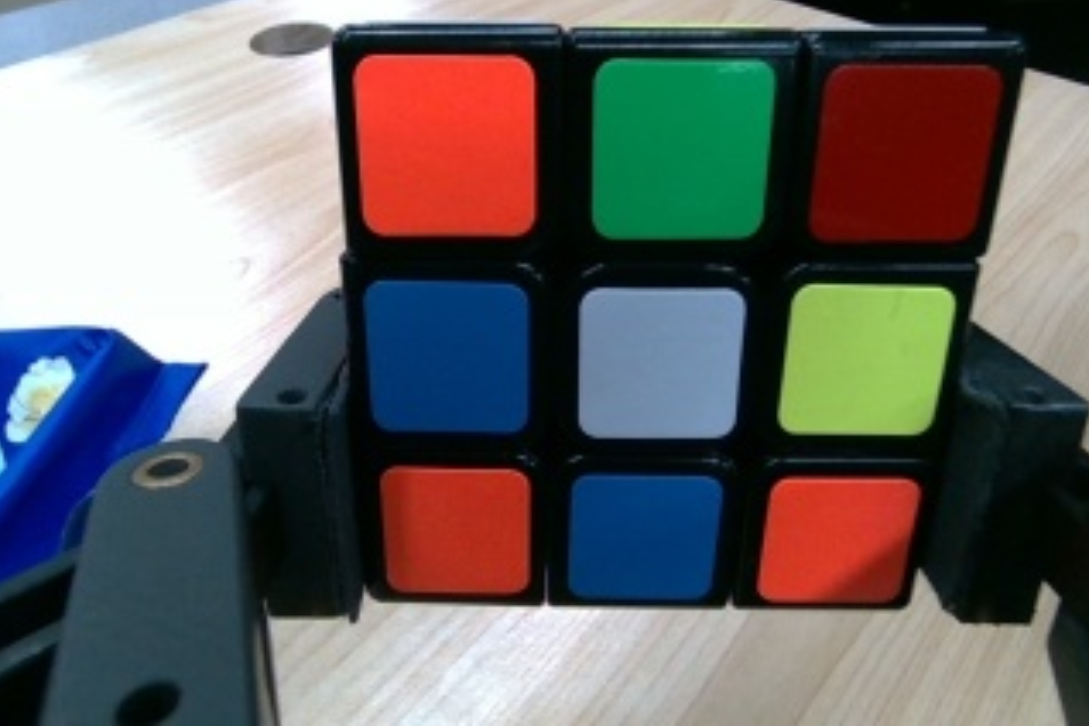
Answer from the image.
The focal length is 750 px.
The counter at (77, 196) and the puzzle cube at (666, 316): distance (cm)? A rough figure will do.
Estimated: 32 cm.

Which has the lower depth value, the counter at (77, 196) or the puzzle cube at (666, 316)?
The puzzle cube sits closer.

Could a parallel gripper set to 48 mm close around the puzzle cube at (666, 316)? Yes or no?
No.

